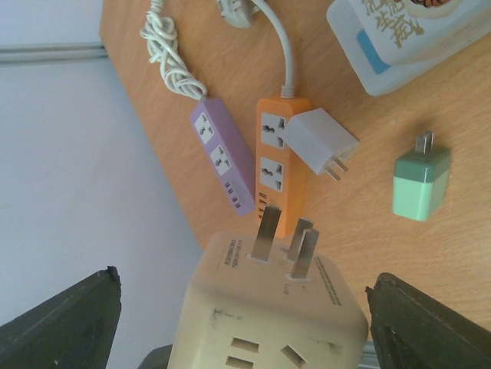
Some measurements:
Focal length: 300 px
**Against the white two-pin adapter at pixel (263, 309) as a reference, what is the depth of the small green plug relative to the camera? Answer farther or closer.**
farther

**Quick one: is the gripper right or left of the small green plug in the frame?**
left

**The white two-pin adapter doesn't move. Which direction in the frame, up or down, does the small green plug have to travel to reach it?**
down

**which direction does the small green plug need to be dragged to reach the white two-pin adapter, right or left?**
left

